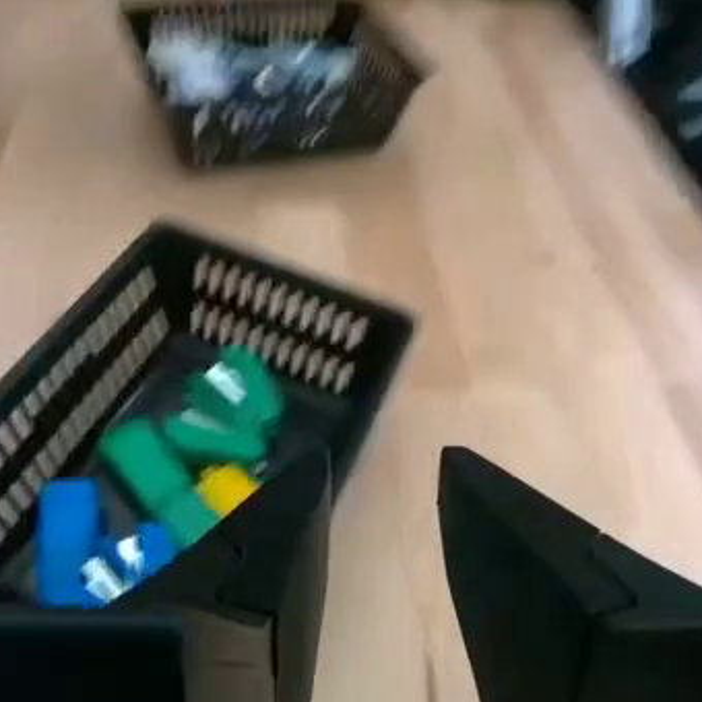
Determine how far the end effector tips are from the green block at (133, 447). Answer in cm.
That's about 15.3 cm.

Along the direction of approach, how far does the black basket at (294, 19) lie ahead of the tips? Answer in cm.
Something like 37.7 cm.

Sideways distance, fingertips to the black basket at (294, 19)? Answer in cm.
Should be 2.8 cm left.

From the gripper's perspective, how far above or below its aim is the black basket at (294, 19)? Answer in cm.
Approximately 11.5 cm up.

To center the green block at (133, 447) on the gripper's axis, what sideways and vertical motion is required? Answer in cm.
Move 7.8 cm left and 5.6 cm down.

